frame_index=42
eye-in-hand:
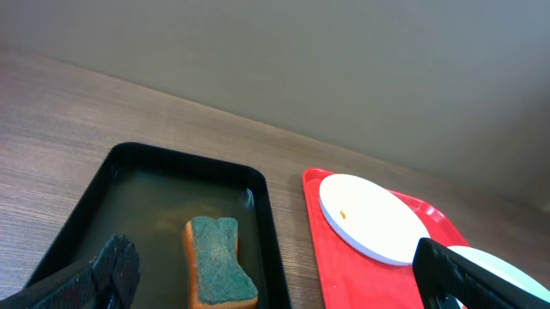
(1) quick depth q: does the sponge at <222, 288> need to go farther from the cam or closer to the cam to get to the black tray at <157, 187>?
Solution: farther
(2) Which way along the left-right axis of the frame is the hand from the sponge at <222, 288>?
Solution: right
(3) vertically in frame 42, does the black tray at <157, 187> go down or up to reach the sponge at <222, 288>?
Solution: down
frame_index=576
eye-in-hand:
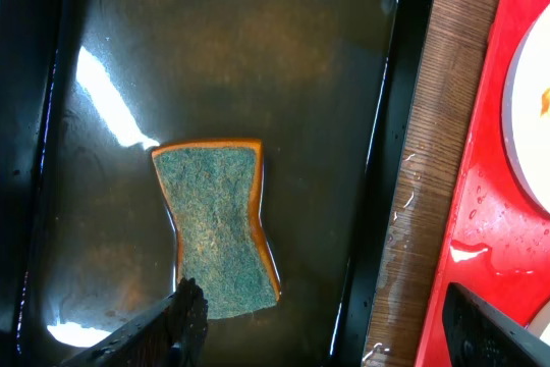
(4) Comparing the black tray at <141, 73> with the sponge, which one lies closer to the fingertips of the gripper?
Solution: the sponge
